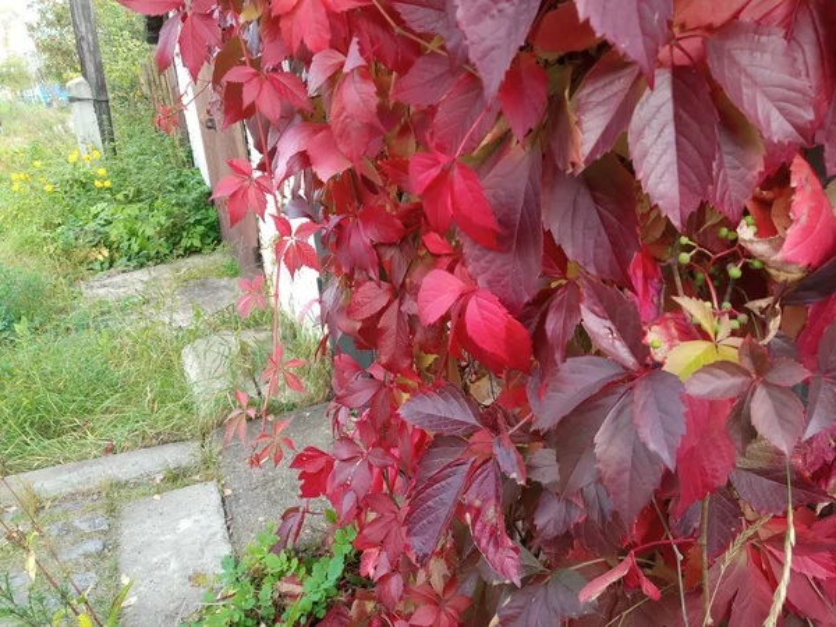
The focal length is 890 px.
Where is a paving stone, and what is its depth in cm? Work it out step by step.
Location: (272, 482)
Opposite edges: (233, 546), (322, 404)
Apparent size = √((322 − 233)² + (546 − 404)²) = 168 px
True size ≈ 33.6 cm
Depth = focal length × true size / apparent size = 890 × 33.6 / 168 = 178.0 cm
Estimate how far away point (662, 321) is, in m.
0.838
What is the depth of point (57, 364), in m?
2.288
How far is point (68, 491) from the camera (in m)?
1.874
